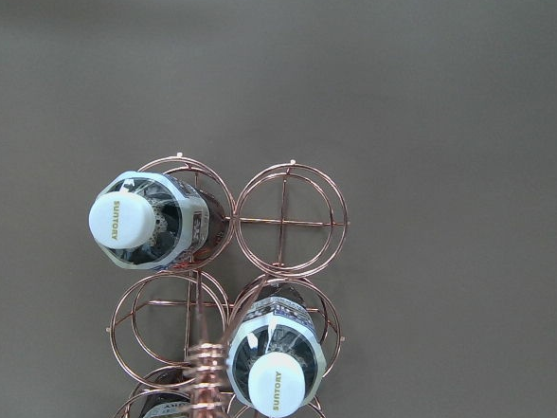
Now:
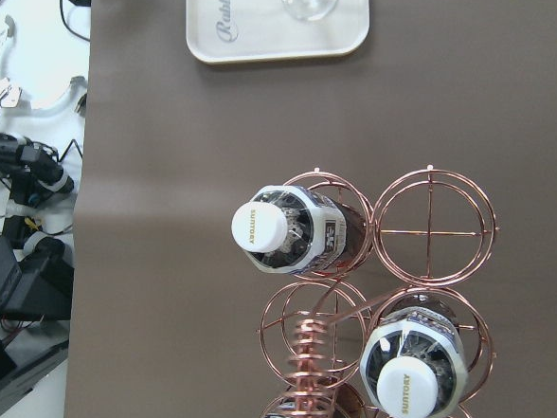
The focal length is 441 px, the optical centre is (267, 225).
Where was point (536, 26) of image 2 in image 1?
out of view
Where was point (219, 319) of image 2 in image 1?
hidden
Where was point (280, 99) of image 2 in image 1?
out of view
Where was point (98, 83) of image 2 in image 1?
out of view
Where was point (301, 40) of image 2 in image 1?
out of view
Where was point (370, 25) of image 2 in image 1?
out of view
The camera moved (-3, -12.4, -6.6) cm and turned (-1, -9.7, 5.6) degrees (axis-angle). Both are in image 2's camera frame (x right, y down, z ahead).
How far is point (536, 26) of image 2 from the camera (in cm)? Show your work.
Same point in image 1: out of view, so can't triangulate
Depth ≈ 47.2 cm
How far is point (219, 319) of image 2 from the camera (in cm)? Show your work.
Same point in image 1: hidden, so can't triangulate
Depth ≈ 53.1 cm
